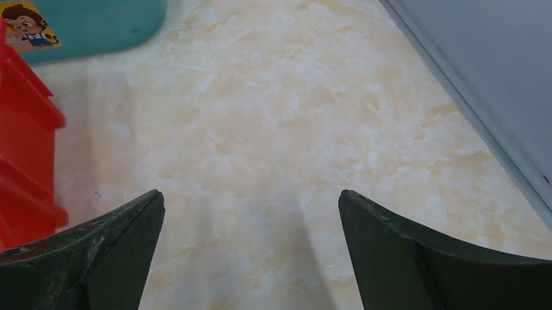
(1) In this image, is the red bin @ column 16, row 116 less than 10 in from the tips of the fingers? Answer yes or no.
Solution: Yes
